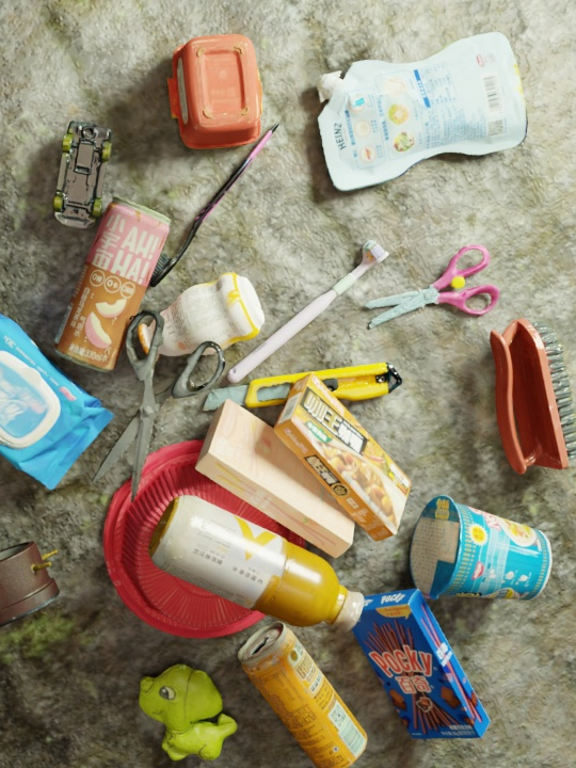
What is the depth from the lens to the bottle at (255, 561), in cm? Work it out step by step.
Edge pixels: (157, 523), (357, 617)
Physical span across the line of sight ≈ 19.0 cm
Span in pixels = sqrt((357 - 157)^2 + (617 - 523)^2) = 221 px
Focal length ≈ 980 px
Distance from the camera = focal length * physical span / span in pixels = 980 * 19.0 / 221 = 84.3 cm
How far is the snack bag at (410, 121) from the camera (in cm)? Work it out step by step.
Edge pixels: (319, 134), (521, 83)
Physical span across the line of sight ≈ 19.1 cm
Span in pixels = sqrt((521 - 319)^2 + (134 - 83)^2) = 208 px
Distance from the camera = focal length * physical span / span in pixels = 980 * 19.1 / 208 = 90.0 cm
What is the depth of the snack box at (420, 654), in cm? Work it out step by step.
Edge pixels: (377, 594), (454, 737)
Physical span across the line of sight ≈ 15.7 cm
Span in pixels = sqrt((454 - 377)^2 + (737 - 594)^2) = 162 px
Distance from the camera = focal length * physical span / span in pixels = 980 * 15.7 / 162 = 95.0 cm
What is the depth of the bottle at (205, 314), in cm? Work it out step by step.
Edge pixels: (159, 351), (264, 312)
Physical span across the line of sight ≈ 10.0 cm
Span in pixels = sqrt((264 - 159)^2 + (351 - 312)^2) = 112 px
Distance from the camera = focal length * physical span / span in pixels = 980 * 10.0 / 112 = 87.5 cm
